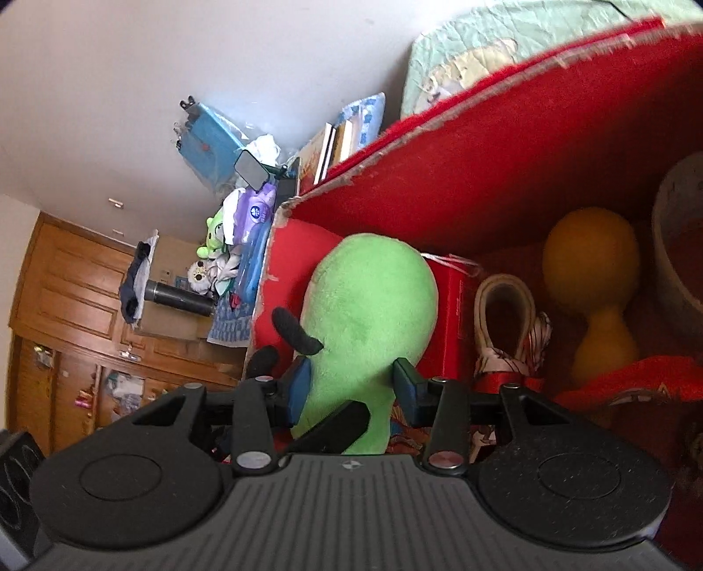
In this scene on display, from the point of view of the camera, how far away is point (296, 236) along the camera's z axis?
217 mm

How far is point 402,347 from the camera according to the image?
0.14 m

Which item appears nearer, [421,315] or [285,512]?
[285,512]

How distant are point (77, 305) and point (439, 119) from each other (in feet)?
8.48

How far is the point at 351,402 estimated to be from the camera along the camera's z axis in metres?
0.12

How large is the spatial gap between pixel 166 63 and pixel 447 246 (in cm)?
70.7

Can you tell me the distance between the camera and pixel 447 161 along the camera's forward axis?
0.456 ft

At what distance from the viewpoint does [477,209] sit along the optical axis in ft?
0.54

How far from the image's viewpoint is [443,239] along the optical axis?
0.20 metres

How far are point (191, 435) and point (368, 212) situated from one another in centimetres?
16.2

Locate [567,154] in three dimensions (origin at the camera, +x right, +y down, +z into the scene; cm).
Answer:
(9.2, -5.6, 11.1)

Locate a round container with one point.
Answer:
(677, 237)

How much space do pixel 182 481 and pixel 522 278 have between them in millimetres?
189

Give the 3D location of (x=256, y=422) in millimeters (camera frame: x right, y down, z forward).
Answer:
(-23, 33, 71)

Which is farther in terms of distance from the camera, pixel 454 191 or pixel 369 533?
pixel 454 191

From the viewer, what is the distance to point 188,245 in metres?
1.05

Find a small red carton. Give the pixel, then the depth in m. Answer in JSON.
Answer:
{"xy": [453, 308], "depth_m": 0.184}

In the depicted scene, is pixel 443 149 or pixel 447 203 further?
pixel 447 203

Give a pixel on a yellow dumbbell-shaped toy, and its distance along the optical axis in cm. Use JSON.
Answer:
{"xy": [593, 281], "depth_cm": 12.1}

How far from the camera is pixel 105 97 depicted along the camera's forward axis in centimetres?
57.7
